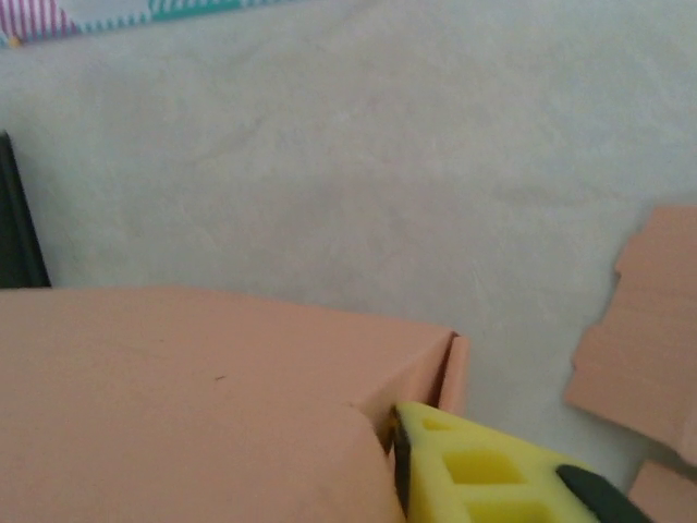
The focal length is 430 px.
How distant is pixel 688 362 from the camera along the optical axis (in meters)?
0.146

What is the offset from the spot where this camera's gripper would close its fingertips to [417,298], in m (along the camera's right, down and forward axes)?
(0.034, -0.018, 0.110)

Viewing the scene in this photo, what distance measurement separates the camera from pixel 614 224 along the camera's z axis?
0.196m

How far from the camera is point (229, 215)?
0.252 metres

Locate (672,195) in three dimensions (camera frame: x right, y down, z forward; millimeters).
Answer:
(151, -31, 195)

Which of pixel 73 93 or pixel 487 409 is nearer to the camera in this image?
pixel 487 409

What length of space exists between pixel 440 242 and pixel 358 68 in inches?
5.53

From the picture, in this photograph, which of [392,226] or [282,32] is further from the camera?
[282,32]

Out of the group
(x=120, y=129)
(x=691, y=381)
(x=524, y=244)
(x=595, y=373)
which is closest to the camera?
(x=691, y=381)

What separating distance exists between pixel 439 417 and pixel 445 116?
204 mm

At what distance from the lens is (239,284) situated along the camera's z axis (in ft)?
0.755

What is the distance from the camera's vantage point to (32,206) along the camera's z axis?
11.75 inches

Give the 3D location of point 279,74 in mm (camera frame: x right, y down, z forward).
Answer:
(-44, -131, 296)

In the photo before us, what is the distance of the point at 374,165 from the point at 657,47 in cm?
16.6

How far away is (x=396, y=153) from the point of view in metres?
0.243

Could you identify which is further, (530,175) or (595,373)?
(530,175)

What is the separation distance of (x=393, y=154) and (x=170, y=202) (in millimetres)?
142

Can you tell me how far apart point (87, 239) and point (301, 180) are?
5.69 inches

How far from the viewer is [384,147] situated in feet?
0.808

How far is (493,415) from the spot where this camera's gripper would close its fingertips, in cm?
10.5

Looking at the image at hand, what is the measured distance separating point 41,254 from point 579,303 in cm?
31.2

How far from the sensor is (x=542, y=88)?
0.779ft

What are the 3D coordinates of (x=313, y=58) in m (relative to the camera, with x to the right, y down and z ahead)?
(-0.021, -0.141, 0.294)

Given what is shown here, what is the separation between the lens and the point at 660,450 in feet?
0.510

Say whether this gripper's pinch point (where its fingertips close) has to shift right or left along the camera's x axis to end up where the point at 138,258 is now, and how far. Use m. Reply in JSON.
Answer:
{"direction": "left", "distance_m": 0.124}

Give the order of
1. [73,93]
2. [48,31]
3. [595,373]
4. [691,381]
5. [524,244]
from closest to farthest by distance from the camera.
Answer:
[691,381] < [595,373] < [524,244] < [73,93] < [48,31]

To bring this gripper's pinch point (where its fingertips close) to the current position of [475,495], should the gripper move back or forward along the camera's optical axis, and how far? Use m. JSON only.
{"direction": "back", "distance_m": 0.035}
